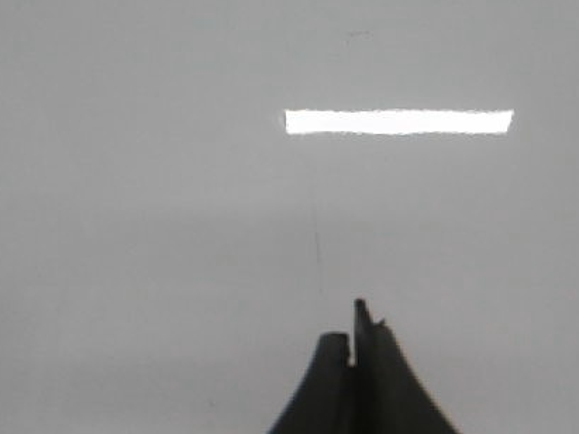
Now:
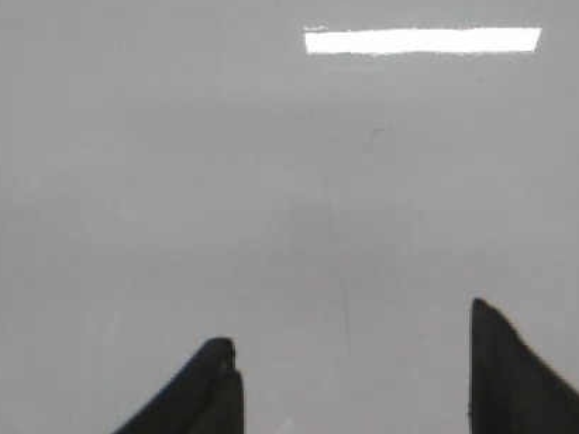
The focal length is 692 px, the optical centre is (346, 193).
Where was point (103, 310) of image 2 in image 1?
[43, 239]
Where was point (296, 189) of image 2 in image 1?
[265, 99]
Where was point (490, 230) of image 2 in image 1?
[478, 146]
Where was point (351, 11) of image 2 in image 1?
out of view
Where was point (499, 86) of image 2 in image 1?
out of view
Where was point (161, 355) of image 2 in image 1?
[107, 293]
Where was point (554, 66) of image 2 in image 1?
out of view
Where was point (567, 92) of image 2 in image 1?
out of view
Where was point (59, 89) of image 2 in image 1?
out of view
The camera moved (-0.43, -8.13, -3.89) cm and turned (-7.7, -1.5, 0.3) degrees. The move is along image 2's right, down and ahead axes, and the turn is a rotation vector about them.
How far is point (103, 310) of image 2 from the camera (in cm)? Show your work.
Match in image 1: (43, 239)
Lens distortion: small
Corrected for the turn = (43, 239) rotated by (7.7, 1.5, -0.3) degrees = (64, 147)
Shift in y = 147 − 310 = -163 px
Pixels from centre = 147 − 193 = -46 px
Depth = (focal length × move down − pixels from centre × move ahead) ÷ shift = (692 × (-8.13) − (-46) × (-3.89)) ÷ (-163) = (-5625.96 − 178.94) ÷ (-163) = -5804.9 ÷ (-163) = 35.6 cm
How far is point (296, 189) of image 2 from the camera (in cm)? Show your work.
Match in image 1: (265, 99)
Lens distortion: small
Corrected for the turn = (265, 99) rotated by (7.7, 1.5, -0.3) degrees = (281, 3)
Shift in y = 3 − 189 = -186 px
Pixels from centre = 3 − 193 = -190 px
Depth = (focal length × move down − pixels from centre × move ahead) ÷ shift = (692 × (-8.13) − (-190) × (-3.89)) ÷ (-186) = (-5625.96 − 739.1) ÷ (-186) = -6365.06 ÷ (-186) = 34.2 cm
